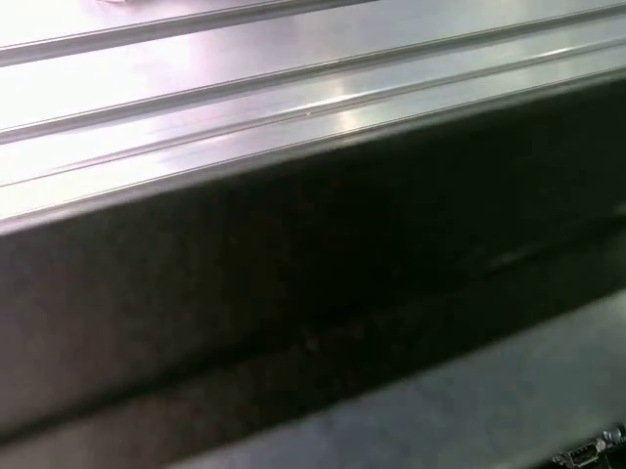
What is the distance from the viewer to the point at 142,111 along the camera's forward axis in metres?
0.179

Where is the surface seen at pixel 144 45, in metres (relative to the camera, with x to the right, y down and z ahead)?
(-0.079, -0.092, 0.181)

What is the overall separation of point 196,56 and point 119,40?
0.116 feet

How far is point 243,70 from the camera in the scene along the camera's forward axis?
18.7cm

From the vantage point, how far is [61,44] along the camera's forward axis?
0.574ft

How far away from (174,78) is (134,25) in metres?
0.032

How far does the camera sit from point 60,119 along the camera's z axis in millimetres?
171

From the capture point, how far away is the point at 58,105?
172mm

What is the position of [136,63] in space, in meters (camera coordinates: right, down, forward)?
(-0.082, -0.083, 0.180)

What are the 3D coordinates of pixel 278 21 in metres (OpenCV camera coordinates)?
(-0.017, -0.109, 0.192)

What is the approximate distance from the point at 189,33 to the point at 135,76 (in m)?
0.033

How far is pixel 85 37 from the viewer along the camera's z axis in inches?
6.98

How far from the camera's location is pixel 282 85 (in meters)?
0.191

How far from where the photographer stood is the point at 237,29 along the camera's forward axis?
18.9 centimetres

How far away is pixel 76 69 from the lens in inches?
6.87
